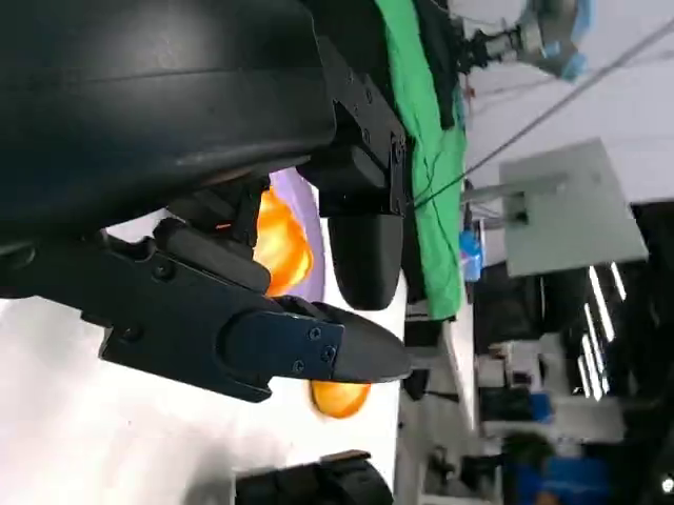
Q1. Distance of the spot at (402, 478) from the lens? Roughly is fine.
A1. I'd say 261cm.

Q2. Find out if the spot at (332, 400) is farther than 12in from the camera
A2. Yes

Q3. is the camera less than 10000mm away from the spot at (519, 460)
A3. Yes

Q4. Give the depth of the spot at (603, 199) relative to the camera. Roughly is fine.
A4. It's 115cm away.

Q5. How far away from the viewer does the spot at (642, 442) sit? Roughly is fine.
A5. Roughly 382cm from the viewpoint.

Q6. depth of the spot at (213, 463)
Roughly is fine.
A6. The depth is 28cm.

